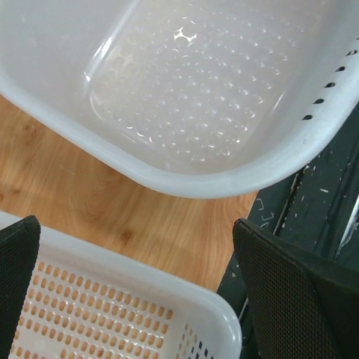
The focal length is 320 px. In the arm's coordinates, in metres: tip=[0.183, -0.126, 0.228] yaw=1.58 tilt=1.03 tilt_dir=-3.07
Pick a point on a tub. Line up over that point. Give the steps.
Tub: at (188, 82)
Going straight down, the gripper lands at: (157, 228)
Offset right in the picture ≈ 0.036 m
Offset up in the picture ≈ 0.164 m
Picture right, in the arm's axes = (cos(yaw), sin(yaw)) = (cos(1.58), sin(1.58)) = (-0.009, 1.000)
Picture up, in the arm's axes = (-sin(yaw), cos(yaw)) = (-1.000, -0.009)
Move = offset right · picture right + offset up · picture up = 0.036 · (-0.009, 1.000) + 0.164 · (-1.000, -0.009) = (-0.164, 0.035) m
Goal = tip + move = (0.183, -0.126) + (-0.164, 0.035) = (0.019, -0.091) m
Length of the move = √((-0.164)² + 0.035²) = 0.168 m
Already lined up (within 0.02 m)? 0.168 ≥ 0.02, so no
